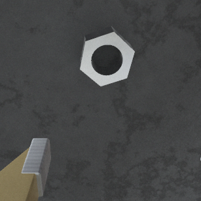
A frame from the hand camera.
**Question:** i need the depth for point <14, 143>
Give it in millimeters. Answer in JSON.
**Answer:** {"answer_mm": 254}

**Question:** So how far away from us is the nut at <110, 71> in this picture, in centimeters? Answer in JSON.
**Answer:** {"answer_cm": 21.2}

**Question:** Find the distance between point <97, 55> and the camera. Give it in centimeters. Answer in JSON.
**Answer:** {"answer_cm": 21.8}

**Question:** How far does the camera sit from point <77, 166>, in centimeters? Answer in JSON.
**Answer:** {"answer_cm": 27.2}

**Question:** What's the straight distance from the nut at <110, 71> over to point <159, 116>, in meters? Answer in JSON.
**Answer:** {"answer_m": 0.074}

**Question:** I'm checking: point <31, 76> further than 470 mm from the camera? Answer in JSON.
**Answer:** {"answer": false}

